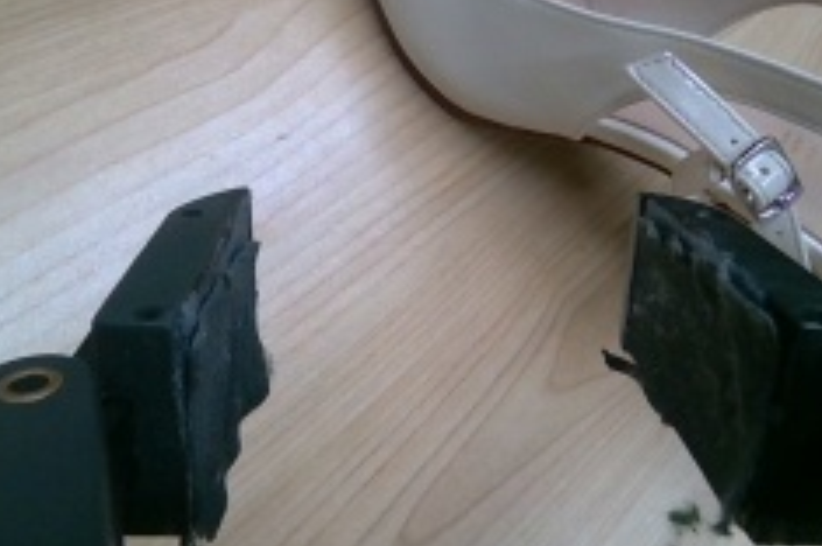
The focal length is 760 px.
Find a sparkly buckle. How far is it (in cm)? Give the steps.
Pixel: (760, 173)
Edges: (742, 194), (789, 163)
Span in pixels = √((789 − 742)² + (194 − 163)²) = 56 px
Physical span ≈ 1.2 cm
Depth = focal length × physical span / span in pixels = 760 × 1.2 / 56 = 16.3 cm
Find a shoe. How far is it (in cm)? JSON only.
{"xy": [564, 12], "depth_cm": 18.1}
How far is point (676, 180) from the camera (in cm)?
18.0
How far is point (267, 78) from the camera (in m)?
0.203
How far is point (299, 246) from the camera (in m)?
0.188
